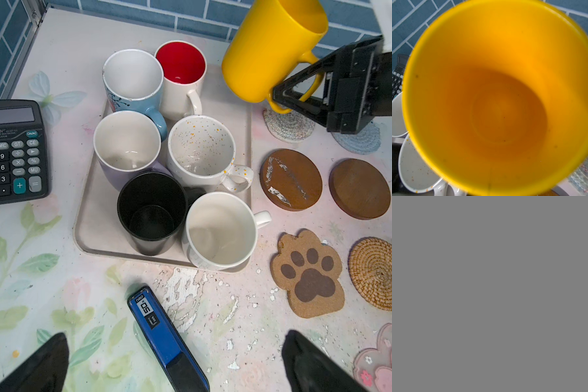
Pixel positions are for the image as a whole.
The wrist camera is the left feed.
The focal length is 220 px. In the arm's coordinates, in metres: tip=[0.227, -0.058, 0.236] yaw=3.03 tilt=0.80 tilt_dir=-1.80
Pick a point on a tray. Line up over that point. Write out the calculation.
Tray: pixel (90, 237)
Going straight down, the gripper lands at: (153, 310)
Error right in the picture ≈ -0.095 m
Error up in the picture ≈ 0.094 m
Picture right, in the arm's axes = (cos(yaw), sin(yaw)) = (cos(3.03), sin(3.03)) = (-0.994, 0.111)
Picture up, in the arm's axes = (-sin(yaw), cos(yaw)) = (-0.111, -0.994)
Move = error right * picture right + error up * picture up = -0.095 * (-0.994, 0.111) + 0.094 * (-0.111, -0.994) = (0.084, -0.104) m
New position = tip + move = (0.227, -0.058) + (0.084, -0.104) = (0.311, -0.162) m
Distance to move = sqrt(0.084^2 + (-0.104)^2) = 0.134 m
Lined up already (within 0.02 m)? 0.134 >= 0.02, so no
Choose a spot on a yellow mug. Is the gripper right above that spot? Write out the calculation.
Yellow mug: pixel (266, 51)
Going straight down, the gripper lands at: (153, 310)
Error right in the picture ≈ 0.109 m
Error up in the picture ≈ 0.247 m
Picture right, in the arm's axes = (cos(yaw), sin(yaw)) = (cos(3.03), sin(3.03)) = (-0.994, 0.111)
Picture up, in the arm's axes = (-sin(yaw), cos(yaw)) = (-0.111, -0.994)
Move = error right * picture right + error up * picture up = 0.109 * (-0.994, 0.111) + 0.247 * (-0.111, -0.994) = (-0.136, -0.233) m
New position = tip + move = (0.227, -0.058) + (-0.136, -0.233) = (0.091, -0.291) m
Distance to move = sqrt((-0.136)^2 + (-0.233)^2) = 0.270 m
Lined up (within 0.02 m)? 0.270 >= 0.02, so no
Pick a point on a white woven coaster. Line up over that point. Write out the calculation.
White woven coaster: pixel (288, 128)
Going straight down, the gripper lands at: (153, 310)
Error right in the picture ≈ 0.254 m
Error up in the picture ≈ 0.301 m
Picture right, in the arm's axes = (cos(yaw), sin(yaw)) = (cos(3.03), sin(3.03)) = (-0.994, 0.111)
Picture up, in the arm's axes = (-sin(yaw), cos(yaw)) = (-0.111, -0.994)
Move = error right * picture right + error up * picture up = 0.254 * (-0.994, 0.111) + 0.301 * (-0.111, -0.994) = (-0.286, -0.271) m
New position = tip + move = (0.227, -0.058) + (-0.286, -0.271) = (-0.059, -0.329) m
Distance to move = sqrt((-0.286)^2 + (-0.271)^2) = 0.394 m
Lined up already (within 0.02 m)? 0.394 >= 0.02, so no
